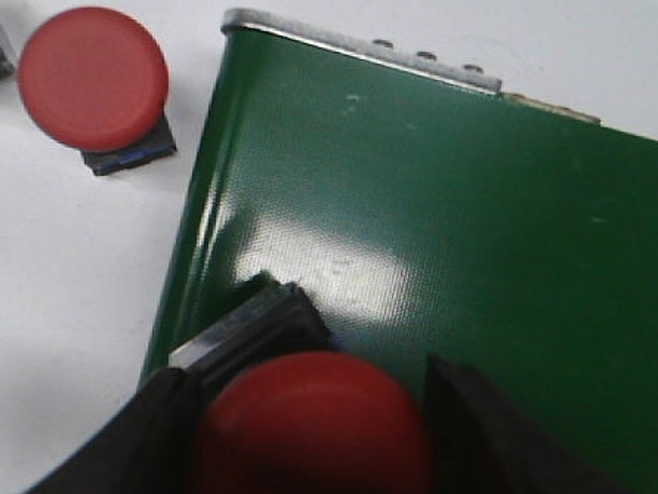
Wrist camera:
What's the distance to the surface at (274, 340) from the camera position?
Roughly 15.2 centimetres.
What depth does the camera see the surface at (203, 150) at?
Roughly 20.5 centimetres.
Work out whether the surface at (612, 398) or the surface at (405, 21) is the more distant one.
The surface at (405, 21).
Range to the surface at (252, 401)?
Roughly 10.9 centimetres.
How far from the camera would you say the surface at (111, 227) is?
Roughly 26.2 centimetres.
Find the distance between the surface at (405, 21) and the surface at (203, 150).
Roughly 11.5 centimetres.
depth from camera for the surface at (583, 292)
Roughly 21.6 centimetres.
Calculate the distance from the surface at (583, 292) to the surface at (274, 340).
Roughly 10.8 centimetres.
